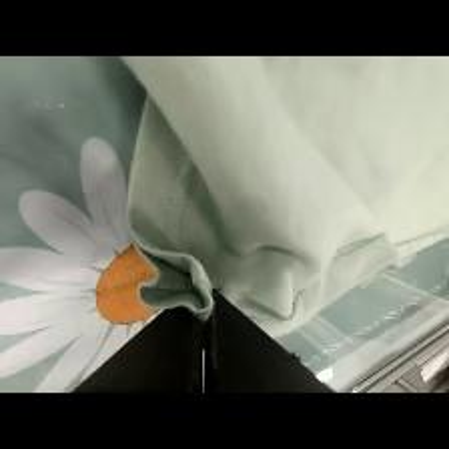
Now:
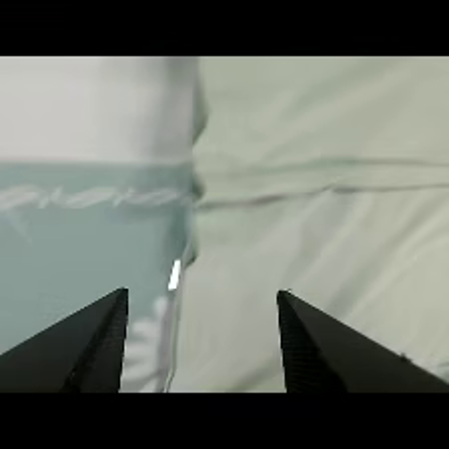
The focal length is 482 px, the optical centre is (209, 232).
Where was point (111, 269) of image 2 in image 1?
out of view
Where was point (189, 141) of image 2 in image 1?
out of view
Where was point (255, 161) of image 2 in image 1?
out of view
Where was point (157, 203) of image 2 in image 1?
out of view
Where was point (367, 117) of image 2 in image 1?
out of view
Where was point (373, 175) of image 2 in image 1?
out of view
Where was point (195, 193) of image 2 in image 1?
out of view
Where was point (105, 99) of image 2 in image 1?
out of view
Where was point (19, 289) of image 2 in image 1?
out of view
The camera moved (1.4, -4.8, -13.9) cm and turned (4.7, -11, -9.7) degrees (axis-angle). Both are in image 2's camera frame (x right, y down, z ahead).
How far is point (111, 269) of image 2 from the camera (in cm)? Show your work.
Same point in image 1: out of view, so can't triangulate
Estimated depth ≈ 26.2 cm
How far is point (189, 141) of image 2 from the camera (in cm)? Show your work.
Same point in image 1: out of view, so can't triangulate
Estimated depth ≈ 24.2 cm
